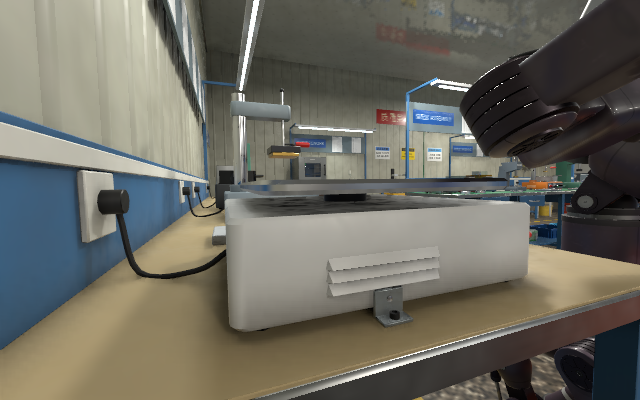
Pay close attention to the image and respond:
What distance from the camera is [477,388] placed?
117.0cm

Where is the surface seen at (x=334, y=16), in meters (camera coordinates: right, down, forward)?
(0.194, -2.456, 3.537)

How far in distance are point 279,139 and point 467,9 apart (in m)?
3.297

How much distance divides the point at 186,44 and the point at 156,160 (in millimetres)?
808

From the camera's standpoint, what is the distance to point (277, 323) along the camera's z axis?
195 mm

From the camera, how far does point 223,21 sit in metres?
3.610

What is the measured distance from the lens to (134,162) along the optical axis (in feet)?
1.497

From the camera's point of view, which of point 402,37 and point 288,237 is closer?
point 288,237

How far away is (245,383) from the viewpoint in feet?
0.496

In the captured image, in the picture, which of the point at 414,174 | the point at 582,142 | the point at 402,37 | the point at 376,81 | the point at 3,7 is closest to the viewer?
the point at 3,7

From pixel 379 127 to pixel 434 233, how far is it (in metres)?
5.615

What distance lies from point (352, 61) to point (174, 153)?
4.489 meters

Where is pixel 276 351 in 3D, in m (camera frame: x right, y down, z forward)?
(-0.030, 0.103, 0.180)

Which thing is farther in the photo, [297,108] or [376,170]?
[376,170]

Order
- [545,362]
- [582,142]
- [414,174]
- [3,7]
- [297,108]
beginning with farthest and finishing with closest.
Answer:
[414,174], [297,108], [545,362], [582,142], [3,7]

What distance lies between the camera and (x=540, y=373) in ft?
4.121

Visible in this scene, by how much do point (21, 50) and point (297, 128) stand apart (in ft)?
15.668

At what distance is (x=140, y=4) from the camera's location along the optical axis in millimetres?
767

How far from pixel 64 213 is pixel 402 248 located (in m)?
0.328

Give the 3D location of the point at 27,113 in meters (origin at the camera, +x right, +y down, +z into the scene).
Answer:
(-0.337, -0.100, 0.304)

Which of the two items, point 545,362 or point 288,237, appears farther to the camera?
point 545,362

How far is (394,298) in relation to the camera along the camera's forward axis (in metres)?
0.225

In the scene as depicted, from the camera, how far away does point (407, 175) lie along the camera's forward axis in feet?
10.148
